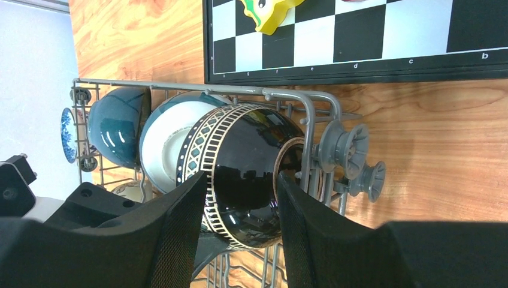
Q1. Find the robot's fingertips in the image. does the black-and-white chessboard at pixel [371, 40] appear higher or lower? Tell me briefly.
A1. The black-and-white chessboard at pixel [371, 40] is higher in the image.

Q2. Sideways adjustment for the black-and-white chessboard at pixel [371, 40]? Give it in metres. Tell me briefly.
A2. Around 0.089 meters right.

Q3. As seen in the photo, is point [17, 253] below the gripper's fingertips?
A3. Yes.

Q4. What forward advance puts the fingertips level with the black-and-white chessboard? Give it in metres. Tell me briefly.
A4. 0.089 meters more.

